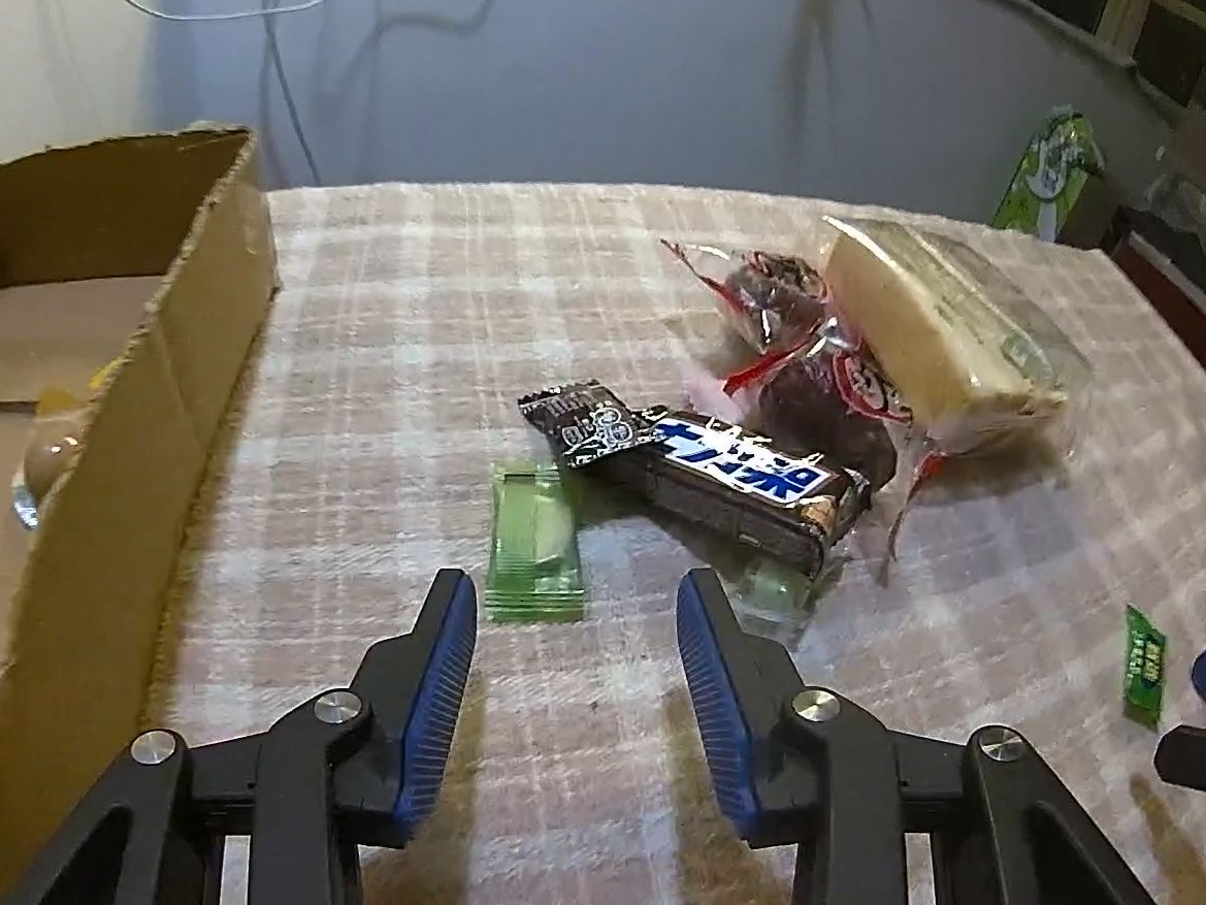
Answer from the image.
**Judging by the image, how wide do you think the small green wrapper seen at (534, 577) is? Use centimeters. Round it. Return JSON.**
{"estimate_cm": 2}

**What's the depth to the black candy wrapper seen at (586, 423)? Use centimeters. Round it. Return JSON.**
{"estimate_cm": 17}

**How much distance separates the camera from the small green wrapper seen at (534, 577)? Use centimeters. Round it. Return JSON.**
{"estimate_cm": 15}

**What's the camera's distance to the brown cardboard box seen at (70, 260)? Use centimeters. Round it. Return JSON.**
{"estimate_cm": 19}

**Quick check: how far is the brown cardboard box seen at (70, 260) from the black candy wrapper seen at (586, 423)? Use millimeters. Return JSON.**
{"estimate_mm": 217}

